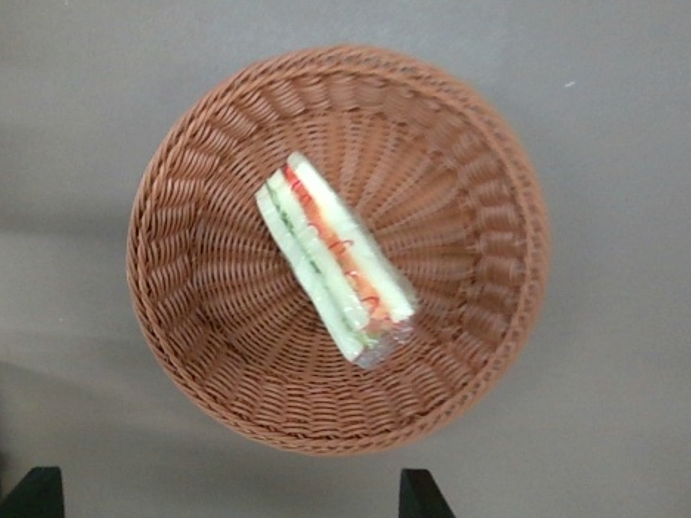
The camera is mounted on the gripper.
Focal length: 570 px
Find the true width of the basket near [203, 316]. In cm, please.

It's about 28.9 centimeters across.

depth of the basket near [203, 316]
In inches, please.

18.1 inches from the camera.

